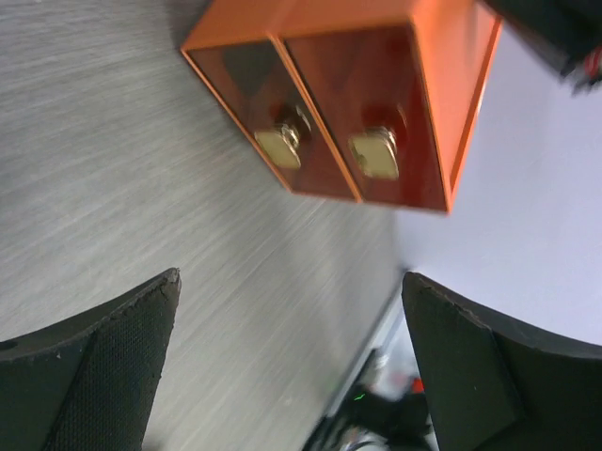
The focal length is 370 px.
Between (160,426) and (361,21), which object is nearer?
(361,21)

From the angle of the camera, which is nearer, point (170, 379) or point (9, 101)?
point (9, 101)

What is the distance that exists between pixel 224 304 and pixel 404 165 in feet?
0.59

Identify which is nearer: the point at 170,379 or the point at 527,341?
the point at 527,341

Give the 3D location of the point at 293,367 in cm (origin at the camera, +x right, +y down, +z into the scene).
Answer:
(-0.9, 16.0, 42.1)

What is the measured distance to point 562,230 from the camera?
1.939 ft

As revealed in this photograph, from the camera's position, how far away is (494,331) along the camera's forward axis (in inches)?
3.22

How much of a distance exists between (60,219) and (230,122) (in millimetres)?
137

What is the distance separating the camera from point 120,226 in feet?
0.71

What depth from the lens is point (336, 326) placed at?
502 mm

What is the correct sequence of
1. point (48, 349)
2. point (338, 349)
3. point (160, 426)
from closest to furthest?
point (48, 349), point (160, 426), point (338, 349)

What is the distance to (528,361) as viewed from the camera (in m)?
0.07

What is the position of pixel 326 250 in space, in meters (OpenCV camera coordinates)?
(0.030, 0.027, 0.443)

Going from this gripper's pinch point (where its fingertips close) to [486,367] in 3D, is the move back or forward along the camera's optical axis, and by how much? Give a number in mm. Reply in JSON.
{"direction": "back", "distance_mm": 66}

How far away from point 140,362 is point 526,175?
0.63m

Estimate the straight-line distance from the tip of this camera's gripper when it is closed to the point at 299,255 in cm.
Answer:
24.3

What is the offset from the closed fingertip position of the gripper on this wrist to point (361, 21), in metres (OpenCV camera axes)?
(0.030, -0.110, 0.013)

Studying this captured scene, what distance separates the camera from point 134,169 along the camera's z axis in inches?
8.60

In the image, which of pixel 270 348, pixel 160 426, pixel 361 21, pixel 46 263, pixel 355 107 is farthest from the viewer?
pixel 270 348

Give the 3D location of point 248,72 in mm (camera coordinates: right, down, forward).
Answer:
(-32, -94, 223)

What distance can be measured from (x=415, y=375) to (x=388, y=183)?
83.6 cm

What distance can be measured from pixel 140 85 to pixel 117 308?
161mm

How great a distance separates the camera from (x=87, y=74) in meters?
0.19

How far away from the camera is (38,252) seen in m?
0.18

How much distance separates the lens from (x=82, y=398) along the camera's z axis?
0.259 feet

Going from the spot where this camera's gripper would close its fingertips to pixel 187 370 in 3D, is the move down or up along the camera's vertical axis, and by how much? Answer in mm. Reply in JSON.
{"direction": "down", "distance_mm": 91}

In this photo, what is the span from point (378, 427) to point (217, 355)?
34.4cm
